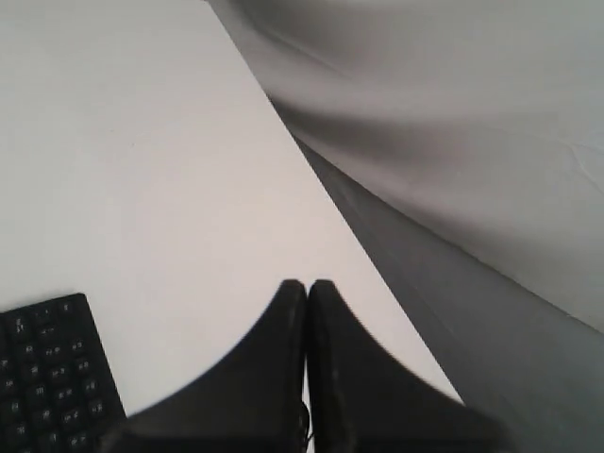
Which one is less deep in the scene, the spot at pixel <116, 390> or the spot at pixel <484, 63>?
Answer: Going with the spot at pixel <116, 390>.
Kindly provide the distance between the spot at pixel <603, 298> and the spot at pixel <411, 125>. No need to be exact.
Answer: About 0.36 m apart.
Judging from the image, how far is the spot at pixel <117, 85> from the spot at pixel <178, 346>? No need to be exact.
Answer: About 0.37 m apart.
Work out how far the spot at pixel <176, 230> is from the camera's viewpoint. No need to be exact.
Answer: Around 0.55 m.
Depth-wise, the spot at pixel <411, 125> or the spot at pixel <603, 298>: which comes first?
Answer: The spot at pixel <603, 298> is the nearer one.
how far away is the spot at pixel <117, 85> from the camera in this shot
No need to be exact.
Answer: Around 0.64 m.
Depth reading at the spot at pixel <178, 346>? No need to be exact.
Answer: About 0.47 m.
